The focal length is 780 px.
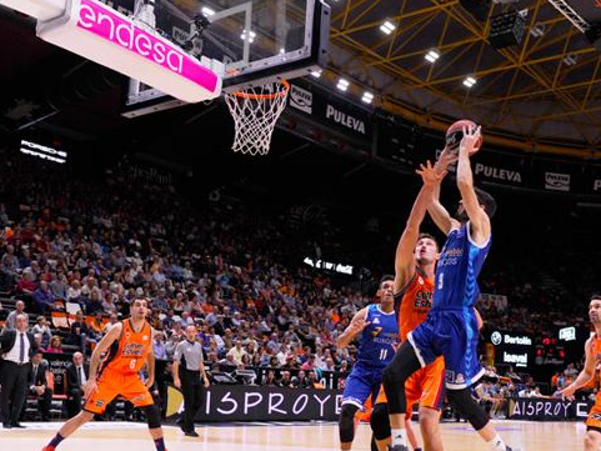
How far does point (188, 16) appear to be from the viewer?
30.9 ft

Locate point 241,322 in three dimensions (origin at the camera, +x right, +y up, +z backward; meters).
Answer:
(-1.58, -2.63, -21.12)

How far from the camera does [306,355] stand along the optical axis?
20644 millimetres

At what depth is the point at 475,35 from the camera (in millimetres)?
25753

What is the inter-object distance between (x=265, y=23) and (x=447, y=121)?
2215cm

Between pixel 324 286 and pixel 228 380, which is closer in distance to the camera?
pixel 228 380

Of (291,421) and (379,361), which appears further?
(291,421)

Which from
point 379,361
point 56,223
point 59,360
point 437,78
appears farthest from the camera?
point 437,78

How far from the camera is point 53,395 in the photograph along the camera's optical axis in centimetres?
1503

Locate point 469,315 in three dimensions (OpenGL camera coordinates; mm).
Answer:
(1141, -609, -5243)

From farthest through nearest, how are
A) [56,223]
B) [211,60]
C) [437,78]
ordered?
[437,78], [56,223], [211,60]

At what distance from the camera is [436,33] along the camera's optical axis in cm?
2608

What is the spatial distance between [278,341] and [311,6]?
13.3 meters

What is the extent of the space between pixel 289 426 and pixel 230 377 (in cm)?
170

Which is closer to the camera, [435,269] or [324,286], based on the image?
[435,269]

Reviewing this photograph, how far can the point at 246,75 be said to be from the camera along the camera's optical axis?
33.0 ft

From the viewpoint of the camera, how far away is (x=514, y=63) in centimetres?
2626

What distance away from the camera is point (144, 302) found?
337 inches

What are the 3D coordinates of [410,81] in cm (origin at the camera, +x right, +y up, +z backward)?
(410, 536, -2899)

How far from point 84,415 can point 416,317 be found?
12.9 ft

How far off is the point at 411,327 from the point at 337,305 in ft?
70.7

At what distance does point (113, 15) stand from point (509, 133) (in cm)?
2818

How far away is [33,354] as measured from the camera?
532 inches
